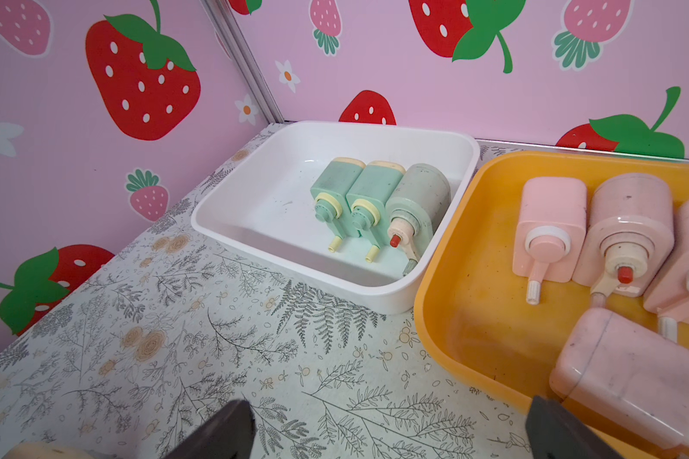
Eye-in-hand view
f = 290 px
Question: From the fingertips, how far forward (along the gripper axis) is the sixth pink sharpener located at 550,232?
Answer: 6.6 inches

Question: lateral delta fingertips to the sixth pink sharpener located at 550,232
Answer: 5.3 inches right

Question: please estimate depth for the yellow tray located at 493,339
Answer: 11.0 inches

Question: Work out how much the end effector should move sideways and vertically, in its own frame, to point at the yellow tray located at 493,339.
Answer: 3.9 inches right; 4.1 inches down

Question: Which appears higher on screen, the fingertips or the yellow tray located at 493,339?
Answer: the yellow tray located at 493,339

